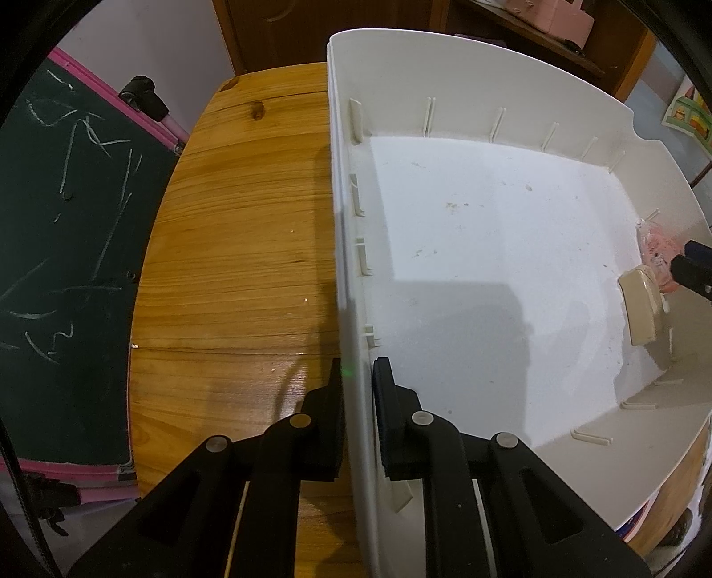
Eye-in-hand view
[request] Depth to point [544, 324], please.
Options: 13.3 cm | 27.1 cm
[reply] 13.3 cm
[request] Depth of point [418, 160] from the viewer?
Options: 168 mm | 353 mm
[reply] 168 mm
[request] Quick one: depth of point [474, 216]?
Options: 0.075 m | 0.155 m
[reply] 0.155 m
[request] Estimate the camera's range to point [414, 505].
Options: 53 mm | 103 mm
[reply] 103 mm
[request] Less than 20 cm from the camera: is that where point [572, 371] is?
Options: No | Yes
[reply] Yes
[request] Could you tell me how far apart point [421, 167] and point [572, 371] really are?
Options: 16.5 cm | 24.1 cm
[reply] 16.5 cm
